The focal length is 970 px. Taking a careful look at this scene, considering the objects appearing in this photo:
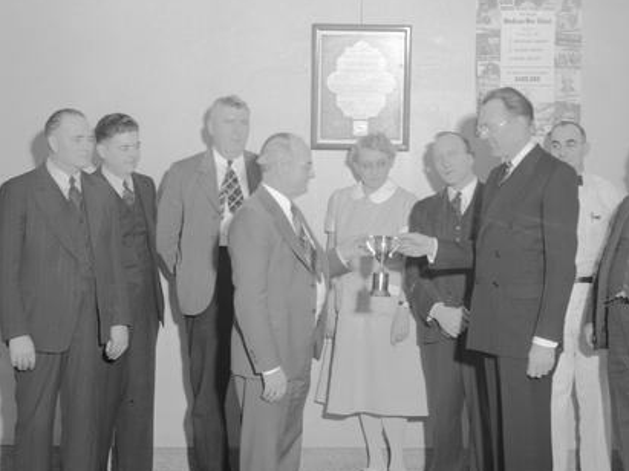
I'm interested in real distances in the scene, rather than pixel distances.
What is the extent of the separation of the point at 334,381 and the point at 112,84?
1812 mm

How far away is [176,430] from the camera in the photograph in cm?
493

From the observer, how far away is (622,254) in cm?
391

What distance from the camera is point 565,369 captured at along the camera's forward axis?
14.0 ft

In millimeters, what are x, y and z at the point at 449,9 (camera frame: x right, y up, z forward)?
(662, 1109, 4789)

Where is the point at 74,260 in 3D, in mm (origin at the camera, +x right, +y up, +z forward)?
(-942, -100, 3875)

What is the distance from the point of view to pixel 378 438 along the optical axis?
4.59 metres

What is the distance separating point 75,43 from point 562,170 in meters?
2.64

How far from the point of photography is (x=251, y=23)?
4821mm

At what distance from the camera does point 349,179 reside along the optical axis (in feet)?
15.9

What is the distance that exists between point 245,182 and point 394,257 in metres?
0.75

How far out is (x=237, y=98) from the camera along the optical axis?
445cm

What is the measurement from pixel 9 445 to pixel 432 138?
2.59 meters

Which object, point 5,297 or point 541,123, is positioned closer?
point 5,297

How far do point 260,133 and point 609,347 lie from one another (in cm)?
197

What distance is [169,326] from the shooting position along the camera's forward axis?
16.1 feet

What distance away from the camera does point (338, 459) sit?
4.85m

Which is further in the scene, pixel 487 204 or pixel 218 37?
pixel 218 37

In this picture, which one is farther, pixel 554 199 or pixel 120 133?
pixel 120 133

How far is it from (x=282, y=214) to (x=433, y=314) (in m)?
1.07

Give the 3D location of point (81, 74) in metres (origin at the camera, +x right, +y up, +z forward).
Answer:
(-1.13, 0.79, 4.84)
